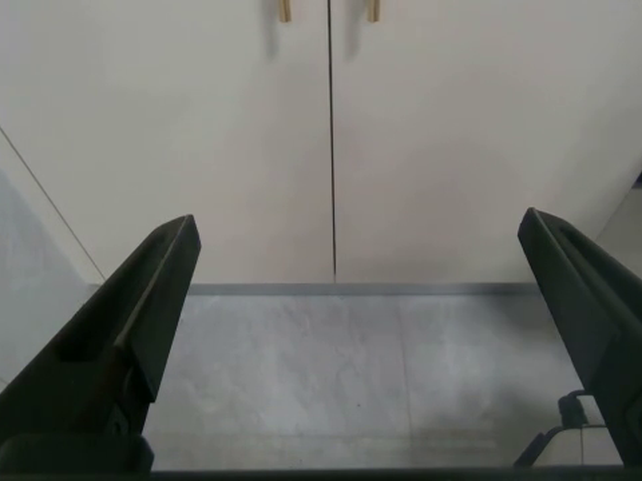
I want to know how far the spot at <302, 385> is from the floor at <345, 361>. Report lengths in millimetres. approx. 85 mm
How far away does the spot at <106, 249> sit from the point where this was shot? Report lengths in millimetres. approx. 665 mm
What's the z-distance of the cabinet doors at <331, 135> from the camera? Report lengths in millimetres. approx. 519 mm
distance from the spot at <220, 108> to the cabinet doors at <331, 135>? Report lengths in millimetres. approx. 131 mm
